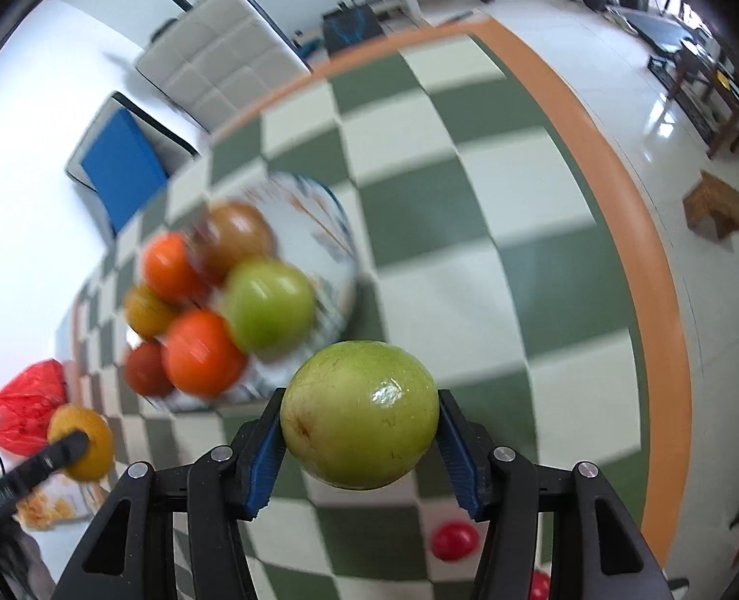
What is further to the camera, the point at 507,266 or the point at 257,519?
the point at 257,519

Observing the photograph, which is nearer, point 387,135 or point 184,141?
point 387,135

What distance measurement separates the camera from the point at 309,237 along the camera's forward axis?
0.203 metres

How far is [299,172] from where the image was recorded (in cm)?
23.1

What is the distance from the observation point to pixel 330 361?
0.094 m

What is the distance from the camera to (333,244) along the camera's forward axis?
0.609 ft

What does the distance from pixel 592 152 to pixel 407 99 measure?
152mm

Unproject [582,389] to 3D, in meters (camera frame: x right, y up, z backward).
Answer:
(0.125, -0.050, -0.136)

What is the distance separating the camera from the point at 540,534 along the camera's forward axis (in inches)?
4.89

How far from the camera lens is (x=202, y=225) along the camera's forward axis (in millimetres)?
168

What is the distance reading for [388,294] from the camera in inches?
7.37

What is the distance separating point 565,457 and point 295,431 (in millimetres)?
156

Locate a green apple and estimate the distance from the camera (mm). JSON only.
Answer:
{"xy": [359, 421], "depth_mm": 81}

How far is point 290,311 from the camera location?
6.18 inches

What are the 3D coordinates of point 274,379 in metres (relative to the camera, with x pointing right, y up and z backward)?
(-0.061, -0.050, -0.180)

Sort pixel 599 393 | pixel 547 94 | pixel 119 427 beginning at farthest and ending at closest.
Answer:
pixel 119 427 > pixel 547 94 > pixel 599 393

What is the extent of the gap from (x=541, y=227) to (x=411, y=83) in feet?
0.550

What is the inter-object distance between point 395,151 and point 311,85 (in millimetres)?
149

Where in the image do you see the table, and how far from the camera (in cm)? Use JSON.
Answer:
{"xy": [437, 260], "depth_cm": 18.0}

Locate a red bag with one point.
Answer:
(26, 411)
